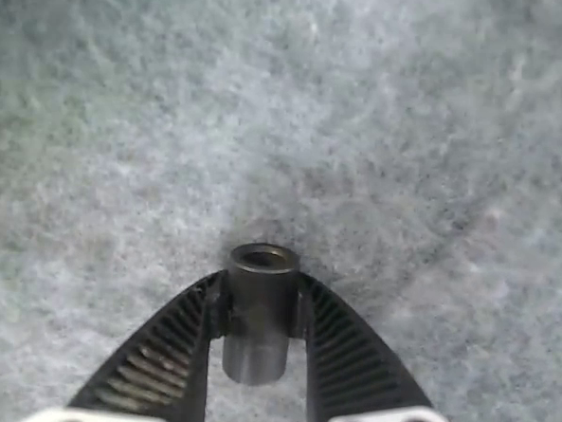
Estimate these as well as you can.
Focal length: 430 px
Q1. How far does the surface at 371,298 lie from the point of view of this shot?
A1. 12.3 centimetres or so.

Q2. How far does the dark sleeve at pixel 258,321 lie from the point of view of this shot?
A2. 10.8 centimetres or so.

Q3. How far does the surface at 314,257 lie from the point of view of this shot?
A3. 11.9 centimetres or so.

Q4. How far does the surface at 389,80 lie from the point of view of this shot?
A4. 10.4 centimetres or so.

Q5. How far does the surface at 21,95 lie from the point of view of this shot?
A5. 10.6 centimetres or so.

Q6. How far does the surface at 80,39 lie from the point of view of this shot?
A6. 10.2 centimetres or so.

